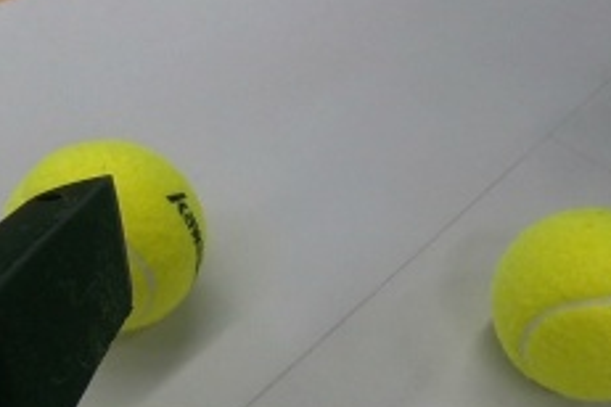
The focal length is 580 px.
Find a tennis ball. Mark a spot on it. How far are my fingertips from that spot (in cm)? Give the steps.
Where the fingertips would meet: at (368, 229), depth ≈ 10.8 cm
Tennis ball: at (572, 339), depth ≈ 17.8 cm
Forward = object depth − fingertip depth = 17.8 − 10.8 = 7.0 cm
Right of the fingertips ≈ 6.6 cm
Down from the fingertips ≈ 3.1 cm
Total distance = √(forward² + right² + down²) = √(7.0² + 6.6² + 3.1²) = 10.1 cm
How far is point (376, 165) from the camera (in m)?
0.286
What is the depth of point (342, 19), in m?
0.368
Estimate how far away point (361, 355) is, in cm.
21.8
